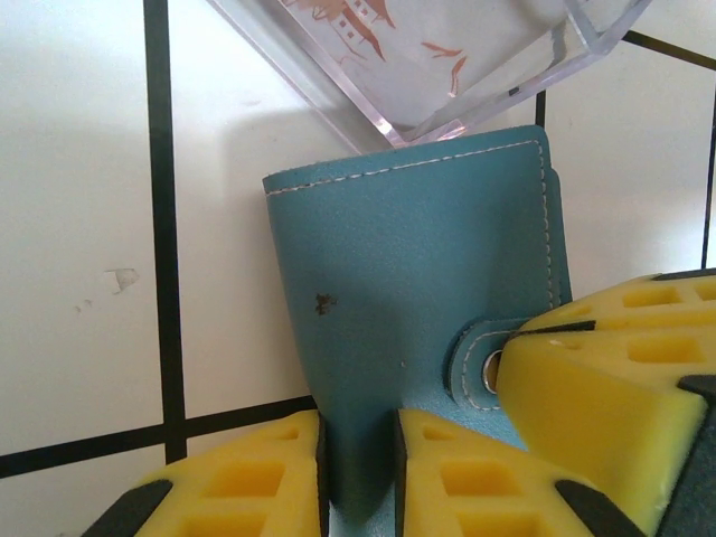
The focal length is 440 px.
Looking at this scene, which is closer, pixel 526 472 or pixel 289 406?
pixel 526 472

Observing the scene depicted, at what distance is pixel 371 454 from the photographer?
0.087 meters

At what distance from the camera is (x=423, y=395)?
0.091 m

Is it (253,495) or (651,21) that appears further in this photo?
(651,21)

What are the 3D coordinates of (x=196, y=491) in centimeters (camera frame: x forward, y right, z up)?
(6.1, -2.2, -3.1)

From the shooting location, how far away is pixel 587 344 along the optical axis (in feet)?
0.244

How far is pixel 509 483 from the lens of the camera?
0.214 ft

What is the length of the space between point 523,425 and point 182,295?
67 millimetres

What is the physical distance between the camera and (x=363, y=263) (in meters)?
0.082

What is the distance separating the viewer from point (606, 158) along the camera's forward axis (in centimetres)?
13.4

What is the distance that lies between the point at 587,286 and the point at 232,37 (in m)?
0.119

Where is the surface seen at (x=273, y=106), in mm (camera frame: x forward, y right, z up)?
(84, -16, 31)

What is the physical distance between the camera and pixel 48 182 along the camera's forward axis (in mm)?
69

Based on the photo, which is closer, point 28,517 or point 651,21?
point 28,517

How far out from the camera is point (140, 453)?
79 mm

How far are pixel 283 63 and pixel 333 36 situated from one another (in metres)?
0.012

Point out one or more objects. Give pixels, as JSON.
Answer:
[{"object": "clear plastic box", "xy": [448, 57]}]
